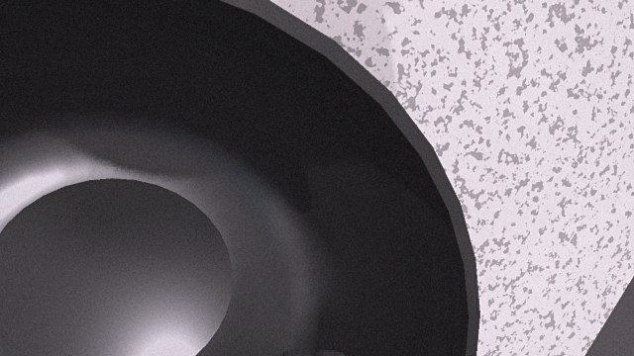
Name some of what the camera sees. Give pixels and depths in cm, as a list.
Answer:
- bowl (216,191): 13.4 cm

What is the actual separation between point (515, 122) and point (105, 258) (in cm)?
13.6

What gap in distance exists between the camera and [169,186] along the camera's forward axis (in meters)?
0.131

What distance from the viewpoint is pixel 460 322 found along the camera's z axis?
10.9 cm

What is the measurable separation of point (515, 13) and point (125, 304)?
148mm

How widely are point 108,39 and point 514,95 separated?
127 millimetres

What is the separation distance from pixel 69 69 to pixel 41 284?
0.061m

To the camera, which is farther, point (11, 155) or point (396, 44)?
point (396, 44)

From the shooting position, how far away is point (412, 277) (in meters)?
0.119

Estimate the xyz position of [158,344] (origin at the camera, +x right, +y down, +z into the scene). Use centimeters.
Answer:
(-4.7, 4.9, 14.2)

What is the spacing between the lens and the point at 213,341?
14.7 centimetres

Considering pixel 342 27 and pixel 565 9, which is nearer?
pixel 342 27

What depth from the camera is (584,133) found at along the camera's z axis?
0.575 feet

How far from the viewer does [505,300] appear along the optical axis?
0.185 meters

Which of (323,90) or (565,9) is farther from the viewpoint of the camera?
(565,9)

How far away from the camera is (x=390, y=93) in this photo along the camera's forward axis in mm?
87

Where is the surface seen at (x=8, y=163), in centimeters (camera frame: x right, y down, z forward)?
(-7.4, -0.3, 11.6)

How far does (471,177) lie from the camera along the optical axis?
16.5 centimetres
